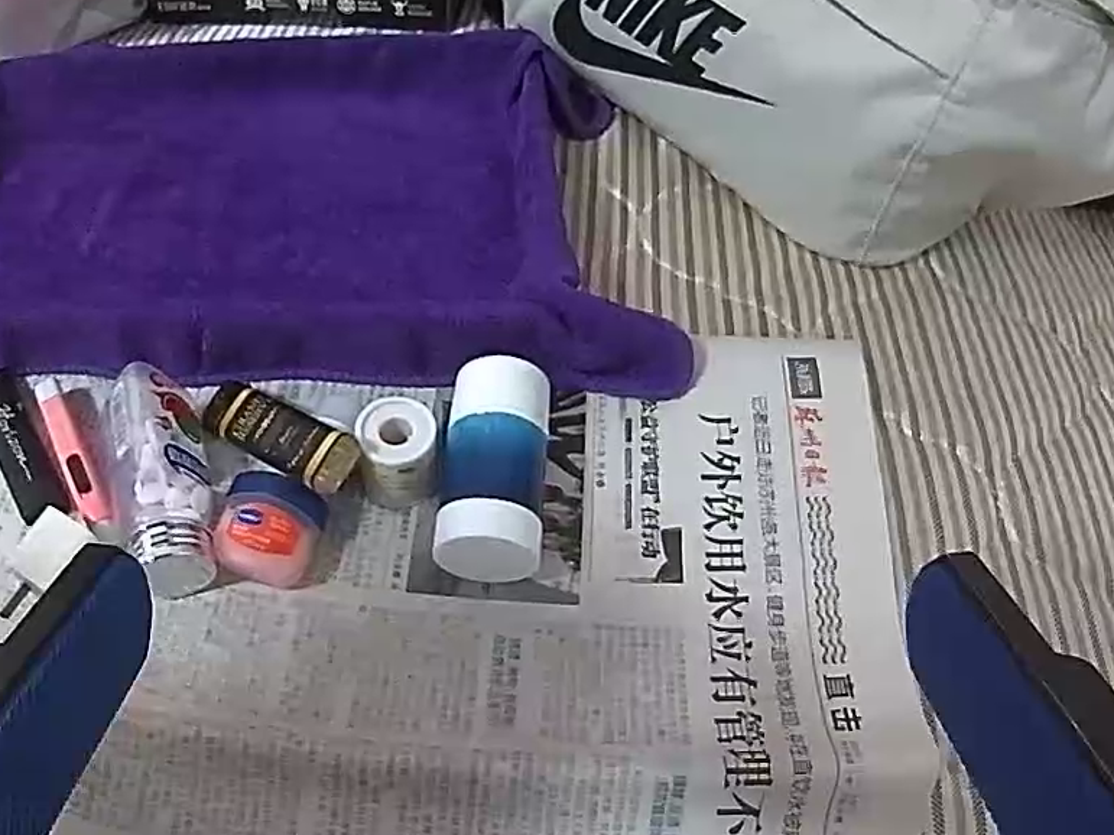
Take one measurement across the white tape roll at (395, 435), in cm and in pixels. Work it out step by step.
Real span: about 4.0 cm
Edges: (396, 396), (396, 507)
Span in pixels = 507 - 396 = 111 px
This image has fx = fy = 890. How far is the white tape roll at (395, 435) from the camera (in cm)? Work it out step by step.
Depth = focal length * real span / span in pixels = 890 * 4.0 / 111 = 32.1 cm
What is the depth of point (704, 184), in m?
0.451
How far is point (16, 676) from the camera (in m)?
0.076
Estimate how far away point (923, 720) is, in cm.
25.3
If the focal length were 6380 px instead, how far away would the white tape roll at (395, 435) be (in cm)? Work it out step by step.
Depth = focal length * real span / span in pixels = 6380 * 4.0 / 111 = 229.9 cm
